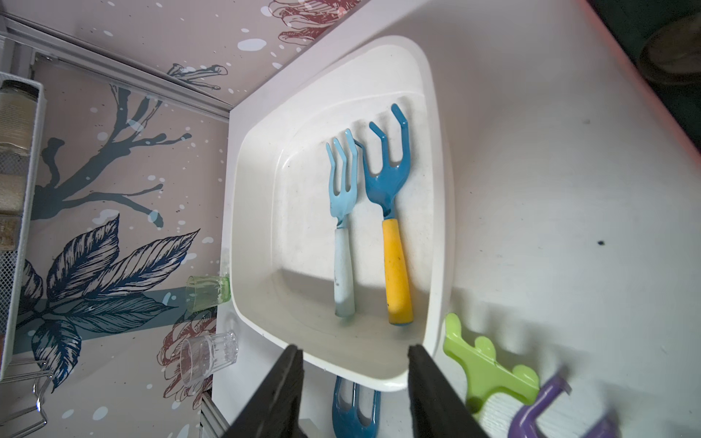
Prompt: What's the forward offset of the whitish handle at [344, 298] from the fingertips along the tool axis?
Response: Roughly 16.5 cm.

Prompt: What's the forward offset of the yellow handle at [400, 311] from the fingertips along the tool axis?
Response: Roughly 11.9 cm.

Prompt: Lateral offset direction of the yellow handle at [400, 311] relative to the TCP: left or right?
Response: Right.

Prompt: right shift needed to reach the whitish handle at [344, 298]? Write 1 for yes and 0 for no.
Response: 0

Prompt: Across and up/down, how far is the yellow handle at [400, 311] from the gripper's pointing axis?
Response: 4.7 cm to the right / 10.2 cm down.

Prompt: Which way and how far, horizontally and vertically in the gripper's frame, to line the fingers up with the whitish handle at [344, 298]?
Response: 1.1 cm to the left / 13.1 cm down.

